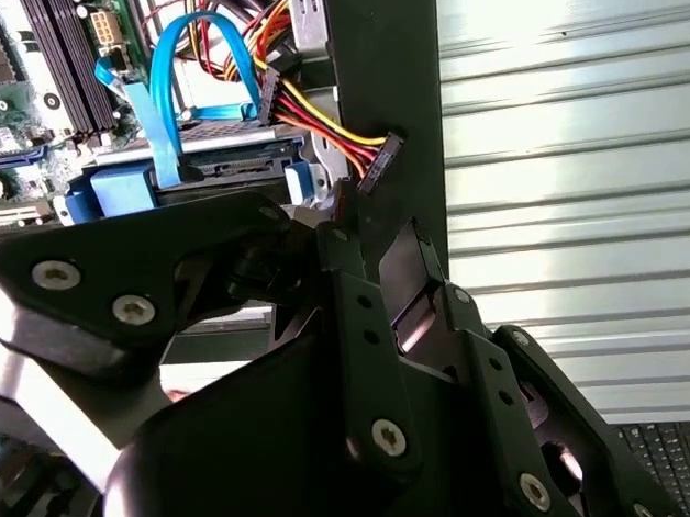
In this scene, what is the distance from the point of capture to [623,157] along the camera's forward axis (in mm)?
323

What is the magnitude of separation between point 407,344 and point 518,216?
26.4 centimetres

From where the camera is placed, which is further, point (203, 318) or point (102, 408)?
point (203, 318)

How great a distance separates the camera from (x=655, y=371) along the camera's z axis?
0.414 meters

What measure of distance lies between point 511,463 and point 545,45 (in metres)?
0.306

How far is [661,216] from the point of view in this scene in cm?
34.3

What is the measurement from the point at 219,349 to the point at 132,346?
15.8cm

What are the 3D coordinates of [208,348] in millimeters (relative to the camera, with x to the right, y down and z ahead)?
(-68, 45, 216)

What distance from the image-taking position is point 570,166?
0.330m

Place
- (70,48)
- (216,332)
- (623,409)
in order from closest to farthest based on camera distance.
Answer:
(216,332) → (70,48) → (623,409)

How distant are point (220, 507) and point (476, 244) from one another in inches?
13.47

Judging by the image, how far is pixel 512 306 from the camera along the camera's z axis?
15.54 inches

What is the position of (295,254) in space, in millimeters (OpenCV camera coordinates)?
(-13, -1, 110)

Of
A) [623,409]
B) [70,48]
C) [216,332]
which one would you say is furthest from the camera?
[623,409]

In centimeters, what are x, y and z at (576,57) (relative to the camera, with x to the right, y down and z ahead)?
(15.8, -13.8, 29.5)

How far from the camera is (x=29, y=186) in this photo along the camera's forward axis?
0.358 metres

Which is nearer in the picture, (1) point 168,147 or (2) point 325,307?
(2) point 325,307

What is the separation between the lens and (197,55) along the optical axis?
9.92 inches

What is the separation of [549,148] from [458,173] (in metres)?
0.069

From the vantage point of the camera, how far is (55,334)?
0.062 m

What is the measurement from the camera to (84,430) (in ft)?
0.202

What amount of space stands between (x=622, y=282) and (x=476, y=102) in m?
0.207

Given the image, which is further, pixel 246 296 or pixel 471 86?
pixel 471 86
